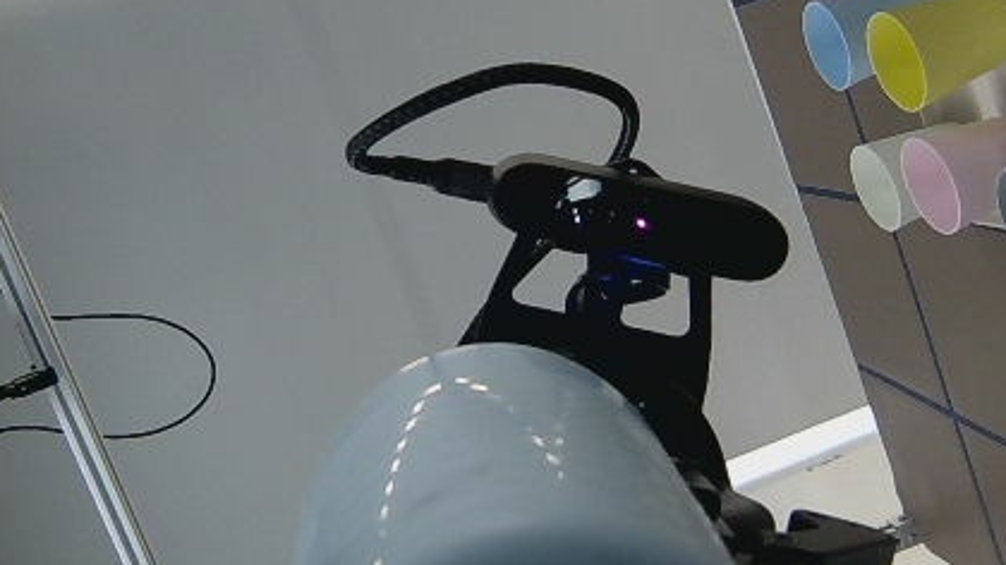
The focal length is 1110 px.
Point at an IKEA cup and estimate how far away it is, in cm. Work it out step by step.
Location: (932, 44)
Opposite edges: (923, 1), (967, 80)
Apparent span = sqrt((967 - 923)^2 + (80 - 1)^2) = 90 px
Actual span ≈ 6.4 cm
Depth = focal length * actual span / apparent span = 1110 * 6.4 / 90 = 78.9 cm
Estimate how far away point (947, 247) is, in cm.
102.2
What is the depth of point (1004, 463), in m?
1.078
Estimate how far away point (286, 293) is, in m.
2.496
